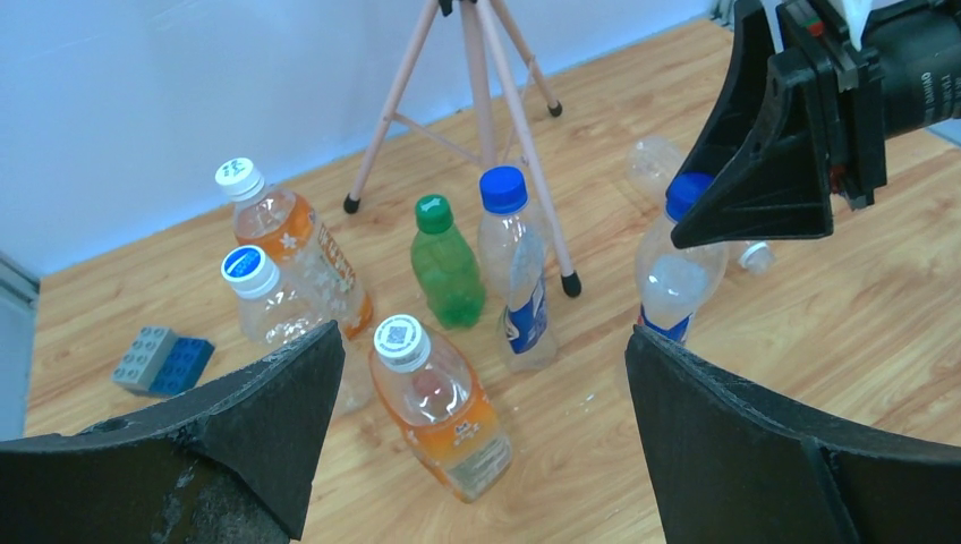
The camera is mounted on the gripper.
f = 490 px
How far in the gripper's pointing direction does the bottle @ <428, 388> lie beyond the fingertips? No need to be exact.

Roughly 6 centimetres.

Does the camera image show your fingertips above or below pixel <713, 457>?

Above.

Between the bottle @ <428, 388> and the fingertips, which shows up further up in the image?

The fingertips.

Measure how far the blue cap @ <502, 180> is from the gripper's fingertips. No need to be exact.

Roughly 19 centimetres.

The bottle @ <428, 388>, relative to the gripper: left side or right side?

Left.

